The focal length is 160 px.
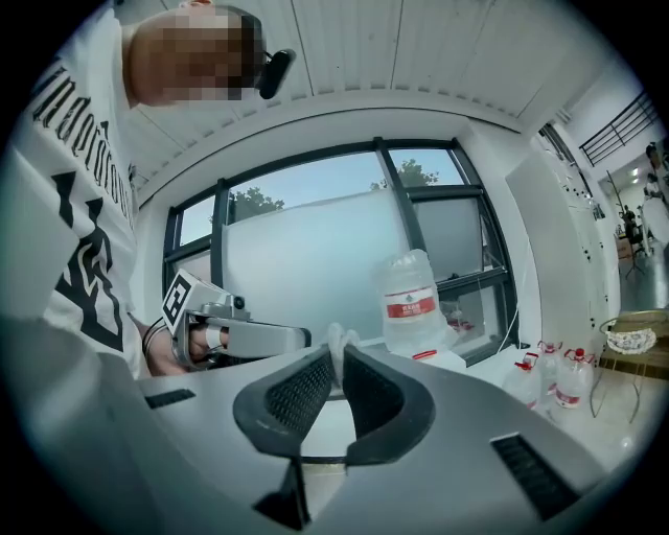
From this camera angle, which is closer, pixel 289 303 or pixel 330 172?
pixel 289 303

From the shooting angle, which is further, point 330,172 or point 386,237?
point 330,172

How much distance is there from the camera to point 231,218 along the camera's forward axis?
1420mm

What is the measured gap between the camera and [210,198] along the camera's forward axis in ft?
4.817

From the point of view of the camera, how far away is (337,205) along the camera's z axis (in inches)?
50.72

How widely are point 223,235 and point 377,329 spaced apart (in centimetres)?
164.7

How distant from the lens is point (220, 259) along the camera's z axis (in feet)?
4.164

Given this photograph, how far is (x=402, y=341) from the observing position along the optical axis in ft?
1.940

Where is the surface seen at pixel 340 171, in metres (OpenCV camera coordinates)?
(0.035, -0.912, 1.360)

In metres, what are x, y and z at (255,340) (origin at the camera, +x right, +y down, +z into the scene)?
(-0.075, 0.067, 0.130)

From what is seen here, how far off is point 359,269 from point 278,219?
82.5 centimetres

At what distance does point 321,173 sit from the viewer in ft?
4.508

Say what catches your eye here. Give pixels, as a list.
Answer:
- large water bottle [409, 304]

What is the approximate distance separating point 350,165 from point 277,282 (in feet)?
4.186

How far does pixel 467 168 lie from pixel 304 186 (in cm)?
172.1

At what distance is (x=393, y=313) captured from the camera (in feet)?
2.030

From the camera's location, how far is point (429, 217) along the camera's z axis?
1238 mm

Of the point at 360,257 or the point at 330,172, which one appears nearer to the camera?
the point at 360,257
